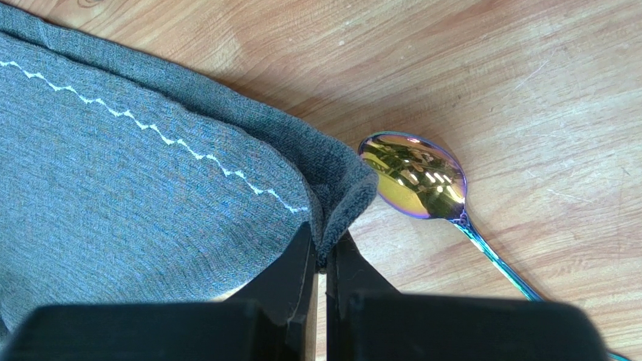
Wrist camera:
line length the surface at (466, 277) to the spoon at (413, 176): 63 millimetres
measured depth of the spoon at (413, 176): 159 millimetres
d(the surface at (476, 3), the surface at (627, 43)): 54 millimetres
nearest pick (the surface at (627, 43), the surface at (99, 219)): The surface at (627, 43)
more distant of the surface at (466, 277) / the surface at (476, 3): The surface at (466, 277)
